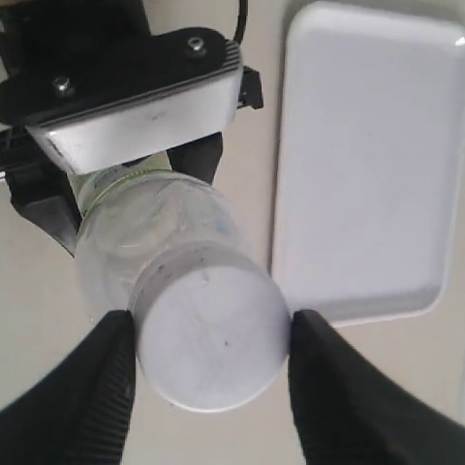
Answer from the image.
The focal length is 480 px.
Is the tray at (373, 145) positioned to the left or right of the gripper in this frame? -> right
depth of the round white bottle cap at (211, 339) -> 99 millimeters
What is the vertical displacement of the round white bottle cap at (211, 339) from the gripper axis in the gripper's frame? -> 15 millimeters up
Along the gripper's pointing direction, how far is the fingertip plane from the tray at (373, 145)? -> 308 millimeters
Which side of the fingers is the round white bottle cap at (211, 339) on, and how far over? -> 1 millimeter to the left
